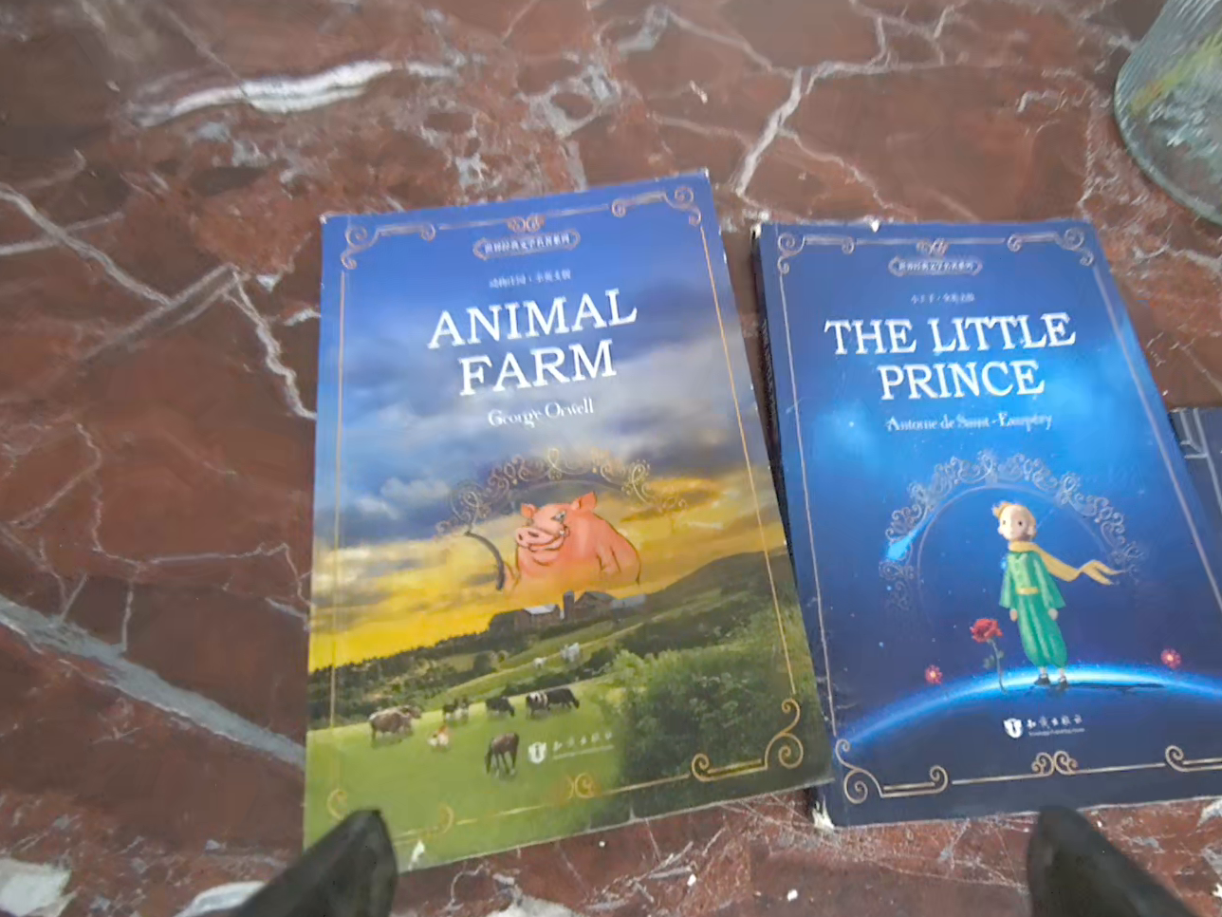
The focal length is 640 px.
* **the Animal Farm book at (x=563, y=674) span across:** 147 millimeters
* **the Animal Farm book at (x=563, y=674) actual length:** 209 millimeters
